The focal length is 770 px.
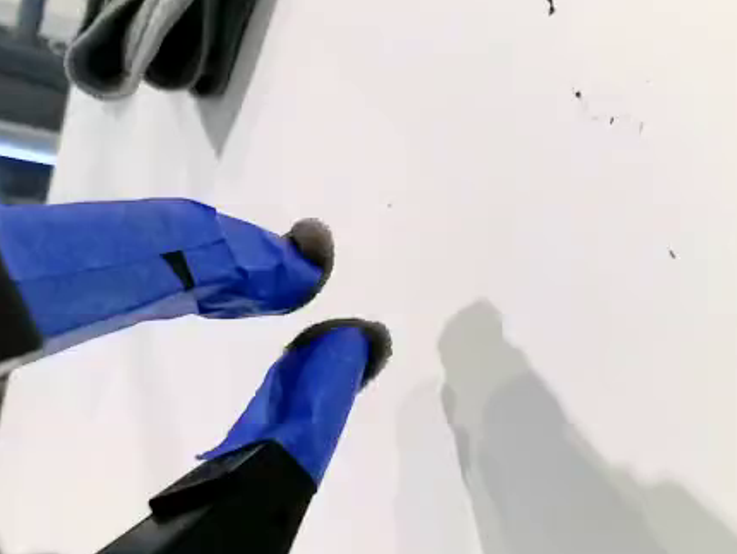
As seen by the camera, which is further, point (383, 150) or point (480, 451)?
point (383, 150)

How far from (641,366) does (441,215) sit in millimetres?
60

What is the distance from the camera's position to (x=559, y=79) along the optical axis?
0.132m

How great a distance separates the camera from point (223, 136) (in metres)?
0.282

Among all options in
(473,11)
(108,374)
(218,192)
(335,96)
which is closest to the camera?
(473,11)

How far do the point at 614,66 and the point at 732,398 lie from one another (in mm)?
55

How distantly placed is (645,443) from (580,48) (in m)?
0.065

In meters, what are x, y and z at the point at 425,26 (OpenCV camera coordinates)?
(0.013, -0.056, 0.172)

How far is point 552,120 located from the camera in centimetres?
13.2

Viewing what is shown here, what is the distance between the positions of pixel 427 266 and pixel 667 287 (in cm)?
6.1

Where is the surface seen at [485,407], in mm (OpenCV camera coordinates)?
(21, 23, 139)

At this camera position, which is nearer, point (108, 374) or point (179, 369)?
point (179, 369)

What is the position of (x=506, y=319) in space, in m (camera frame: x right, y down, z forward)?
(0.025, 0.008, 0.137)

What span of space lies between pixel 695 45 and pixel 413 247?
0.073 metres

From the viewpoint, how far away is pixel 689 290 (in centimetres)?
10.5

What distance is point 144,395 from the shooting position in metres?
0.314

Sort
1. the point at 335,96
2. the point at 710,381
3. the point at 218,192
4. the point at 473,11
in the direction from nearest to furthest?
the point at 710,381, the point at 473,11, the point at 335,96, the point at 218,192

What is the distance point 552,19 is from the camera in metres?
0.136

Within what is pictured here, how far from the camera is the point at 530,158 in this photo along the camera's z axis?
0.448 ft

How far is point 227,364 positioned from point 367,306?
83mm

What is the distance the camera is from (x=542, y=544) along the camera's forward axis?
0.406 feet

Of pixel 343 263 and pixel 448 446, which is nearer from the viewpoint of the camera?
pixel 448 446

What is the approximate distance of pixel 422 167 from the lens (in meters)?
0.166
